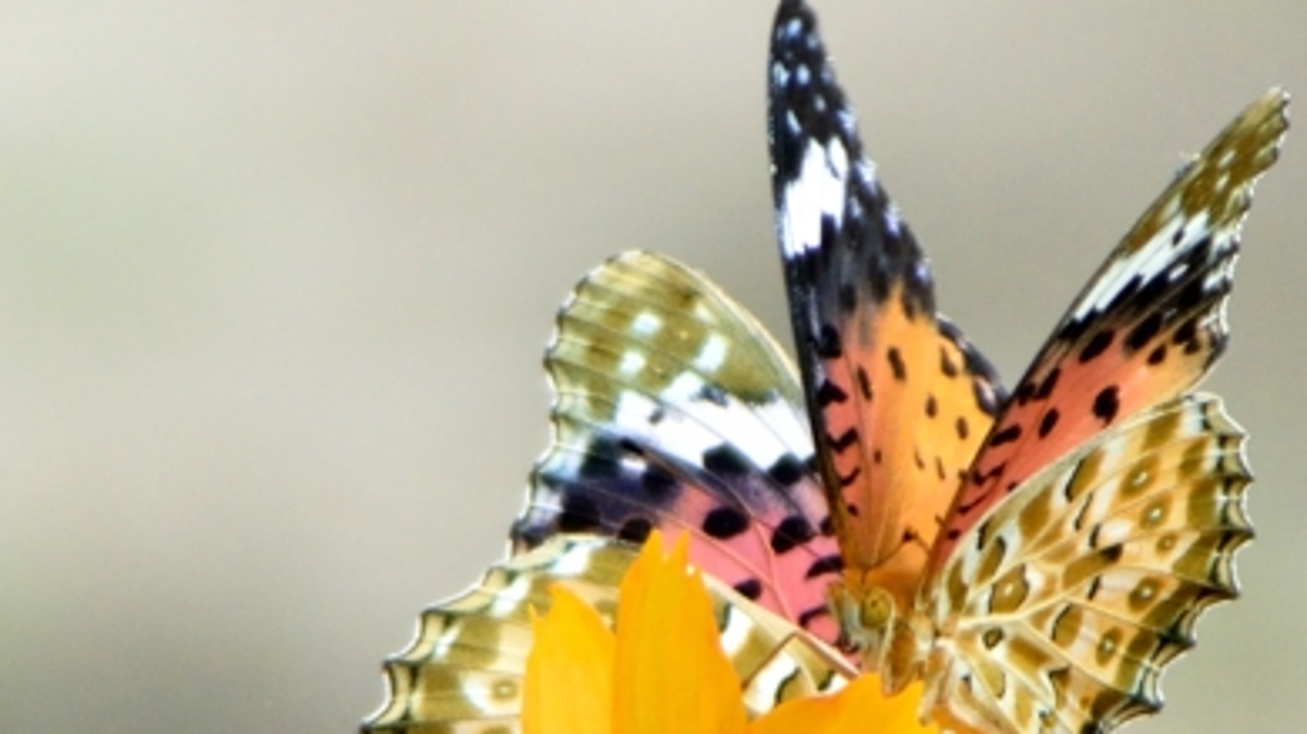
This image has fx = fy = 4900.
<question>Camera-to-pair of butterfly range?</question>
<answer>31.4 centimetres.</answer>
